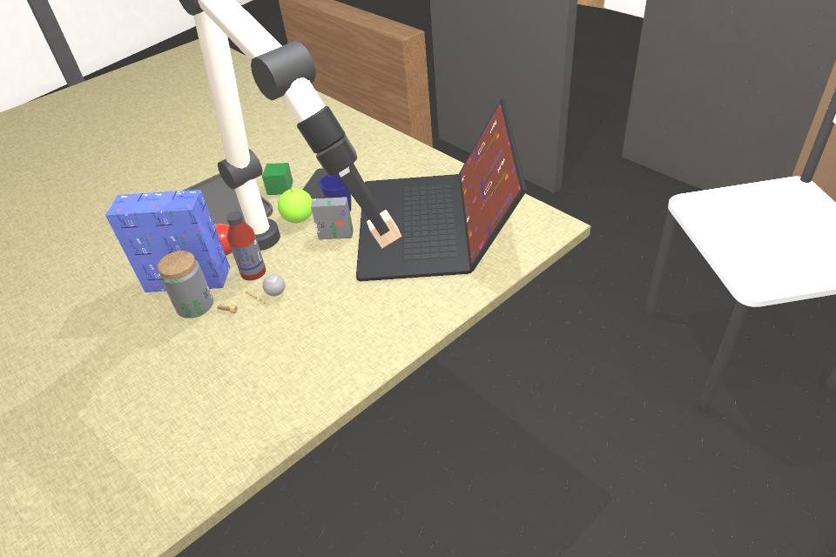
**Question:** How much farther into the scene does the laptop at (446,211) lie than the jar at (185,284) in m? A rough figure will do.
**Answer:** about 0.2 meters

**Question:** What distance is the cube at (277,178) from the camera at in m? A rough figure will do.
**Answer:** about 1.5 meters

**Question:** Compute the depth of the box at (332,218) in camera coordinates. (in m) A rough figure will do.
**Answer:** about 1.4 meters

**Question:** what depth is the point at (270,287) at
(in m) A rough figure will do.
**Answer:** about 1.3 meters

